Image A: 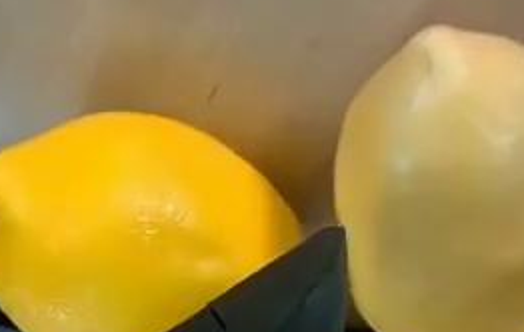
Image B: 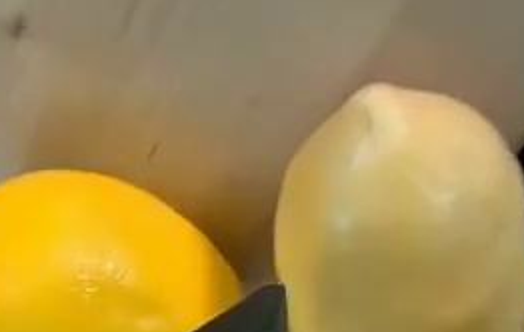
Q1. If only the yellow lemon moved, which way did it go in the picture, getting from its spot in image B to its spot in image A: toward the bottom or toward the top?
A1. Toward the top.

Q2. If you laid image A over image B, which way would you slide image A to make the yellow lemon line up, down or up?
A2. Down.

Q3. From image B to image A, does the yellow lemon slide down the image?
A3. No.

